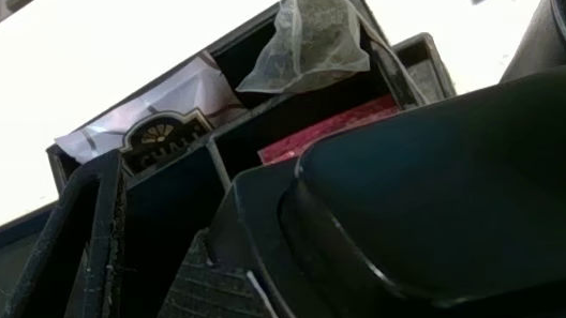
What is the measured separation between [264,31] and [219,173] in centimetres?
6.8

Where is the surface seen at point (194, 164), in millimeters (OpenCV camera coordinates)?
(-43, 3, 328)

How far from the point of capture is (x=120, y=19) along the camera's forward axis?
523mm

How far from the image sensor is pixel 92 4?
546mm

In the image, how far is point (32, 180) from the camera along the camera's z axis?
48.3cm

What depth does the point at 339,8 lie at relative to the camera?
11.60 inches

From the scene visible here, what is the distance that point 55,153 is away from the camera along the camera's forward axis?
341 millimetres

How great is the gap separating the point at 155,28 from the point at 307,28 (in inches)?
9.34

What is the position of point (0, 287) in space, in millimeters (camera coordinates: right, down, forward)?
(-191, 87, 444)

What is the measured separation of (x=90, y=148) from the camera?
0.338 metres

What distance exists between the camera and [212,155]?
12.67 inches

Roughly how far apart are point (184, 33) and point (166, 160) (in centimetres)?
18.1

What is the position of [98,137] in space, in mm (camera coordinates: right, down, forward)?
(-91, -11, 335)

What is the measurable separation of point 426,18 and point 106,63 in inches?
9.05

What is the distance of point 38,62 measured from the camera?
1.786 ft

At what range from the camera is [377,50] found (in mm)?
306
